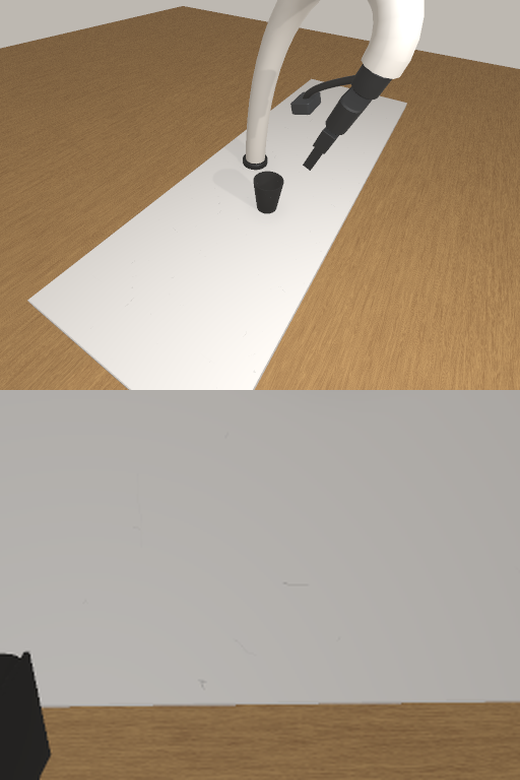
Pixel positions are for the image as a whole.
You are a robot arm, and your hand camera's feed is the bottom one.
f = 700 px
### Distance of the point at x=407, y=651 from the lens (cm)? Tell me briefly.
The point at x=407, y=651 appears at a camera distance of 37.4 centimetres.

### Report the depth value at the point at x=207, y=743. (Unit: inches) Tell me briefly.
The camera sees the point at x=207, y=743 at a depth of 41.2 inches.

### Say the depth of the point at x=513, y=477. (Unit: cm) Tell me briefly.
The estimated depth of the point at x=513, y=477 from the camera is 36.0 centimetres.

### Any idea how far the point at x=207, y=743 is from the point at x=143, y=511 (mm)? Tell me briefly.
From the point at x=207, y=743 to the point at x=143, y=511 it is 740 millimetres.

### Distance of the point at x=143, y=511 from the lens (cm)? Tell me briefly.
Relative to the camera, the point at x=143, y=511 sits at a depth of 36.2 centimetres.

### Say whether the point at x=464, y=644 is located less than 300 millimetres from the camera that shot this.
nope

